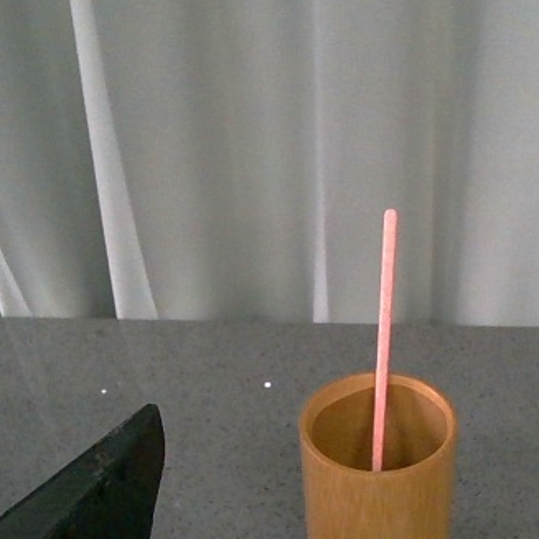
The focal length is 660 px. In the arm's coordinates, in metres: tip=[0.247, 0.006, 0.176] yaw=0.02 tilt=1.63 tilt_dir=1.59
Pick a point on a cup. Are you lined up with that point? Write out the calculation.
Cup: at (378, 524)
Spot straight below the gripper: below the image
Offset right in the image ≈ -0.008 m
Offset up in the image ≈ 0.151 m
Image right, in the arm's axes = (cos(yaw), sin(yaw)) = (cos(0.02), sin(0.02)) = (1.000, 0.020)
Image up, in the arm's axes = (-sin(yaw), cos(yaw)) = (-0.020, 1.000)
Move = offset right × image right + offset up × image up = -0.008 × (1.000, 0.020) + 0.151 × (-0.020, 1.000) = (-0.011, 0.151) m
Goal = tip + move = (0.247, 0.006) + (-0.011, 0.151) = (0.236, 0.157) m
Length of the move = √((-0.011)² + 0.151²) = 0.151 m
Lined up (within 0.02 m)? 0.151 ≥ 0.02, so no
